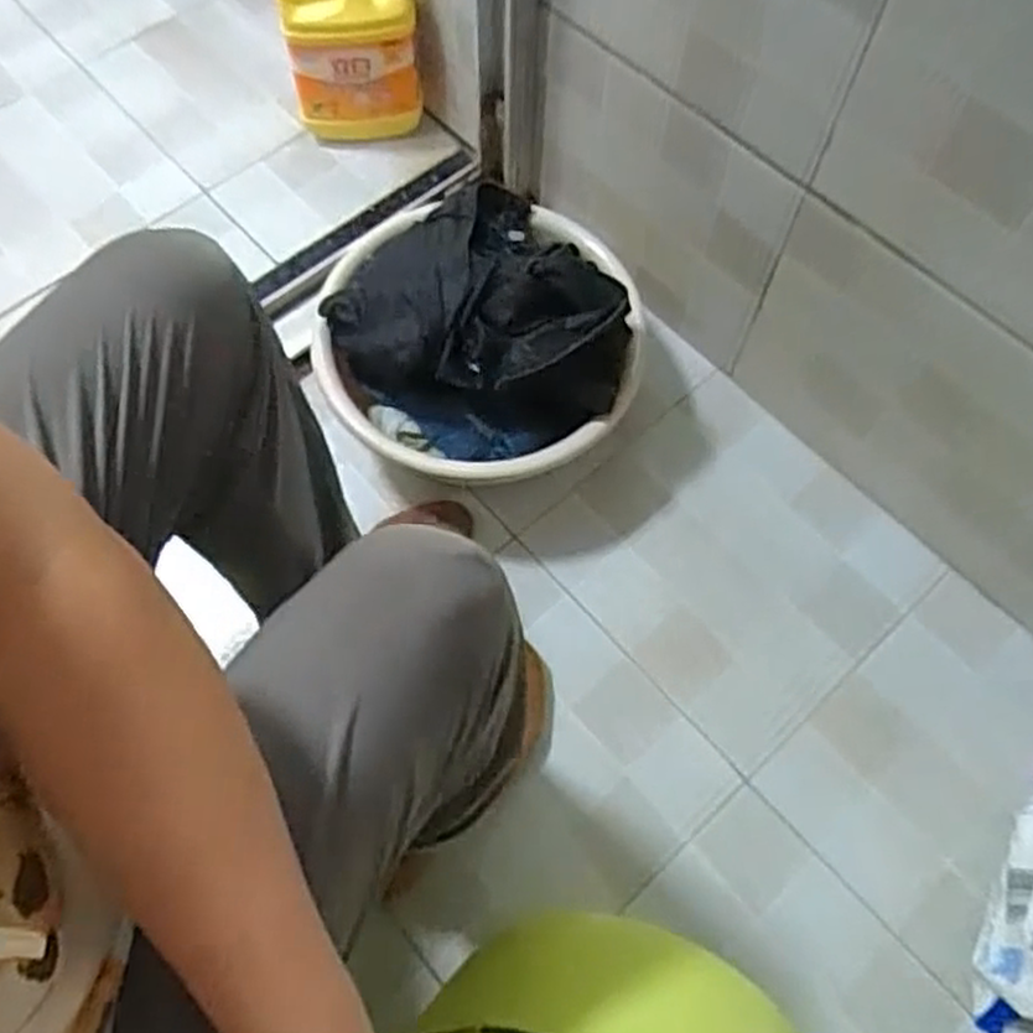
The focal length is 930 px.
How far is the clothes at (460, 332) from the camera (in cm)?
89.6
